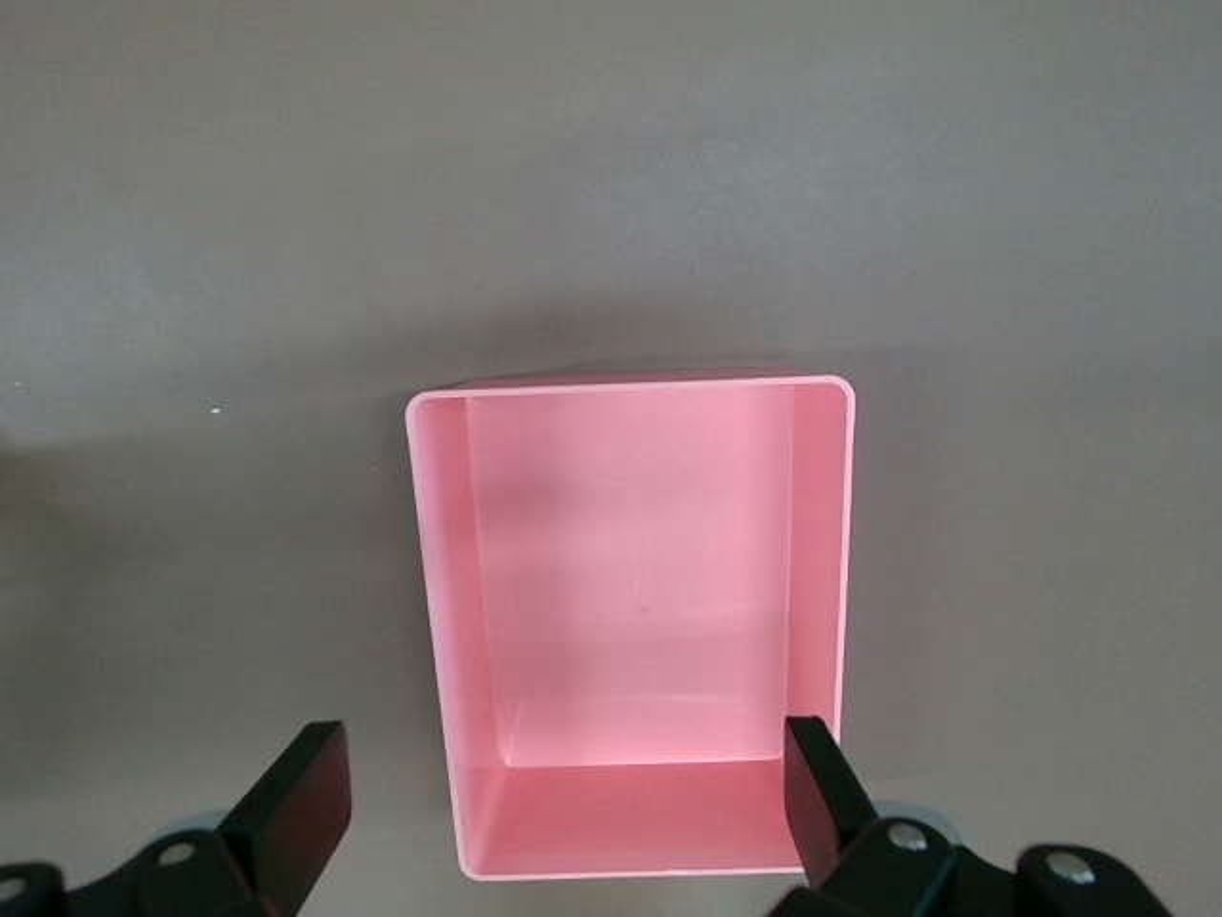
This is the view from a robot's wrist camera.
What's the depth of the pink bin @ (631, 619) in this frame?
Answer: 53.5 cm
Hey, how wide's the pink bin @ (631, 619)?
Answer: 24.1 cm
